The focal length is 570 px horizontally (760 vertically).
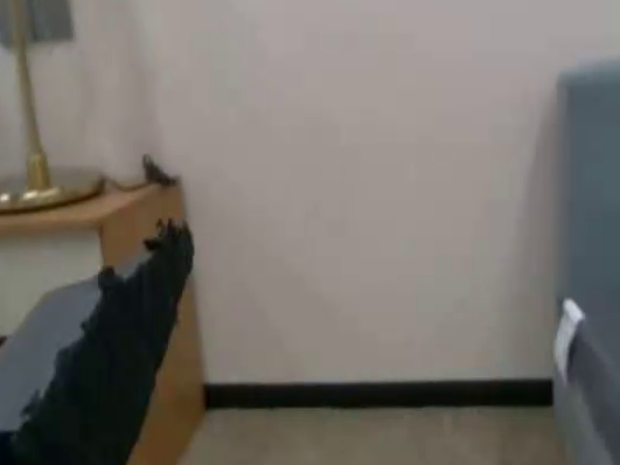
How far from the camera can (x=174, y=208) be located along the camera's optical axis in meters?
1.29

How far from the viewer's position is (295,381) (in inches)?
53.75

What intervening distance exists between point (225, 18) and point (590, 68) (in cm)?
75.7

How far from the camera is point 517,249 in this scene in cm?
119.5

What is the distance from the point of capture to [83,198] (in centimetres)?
114.6

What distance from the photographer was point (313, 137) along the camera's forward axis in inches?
49.55

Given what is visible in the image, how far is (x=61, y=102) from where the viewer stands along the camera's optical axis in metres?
1.38

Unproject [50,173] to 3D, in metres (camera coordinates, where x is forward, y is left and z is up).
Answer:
(1.211, 0.516, 0.089)

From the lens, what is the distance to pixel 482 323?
4.069ft

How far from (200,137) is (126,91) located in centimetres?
18.5

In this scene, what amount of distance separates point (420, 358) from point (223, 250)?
19.49 inches

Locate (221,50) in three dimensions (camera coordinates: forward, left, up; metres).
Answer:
(1.275, 0.188, 0.298)

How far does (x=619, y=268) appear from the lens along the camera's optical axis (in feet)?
3.19

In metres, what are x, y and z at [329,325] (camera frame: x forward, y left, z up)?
(1.321, -0.051, -0.163)

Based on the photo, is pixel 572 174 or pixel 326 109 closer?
pixel 572 174

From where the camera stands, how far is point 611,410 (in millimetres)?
646

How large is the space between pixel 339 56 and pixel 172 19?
0.38 meters

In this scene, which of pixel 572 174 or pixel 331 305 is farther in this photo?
pixel 331 305

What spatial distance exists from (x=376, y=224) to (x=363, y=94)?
217 millimetres

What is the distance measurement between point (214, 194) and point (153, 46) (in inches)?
10.90
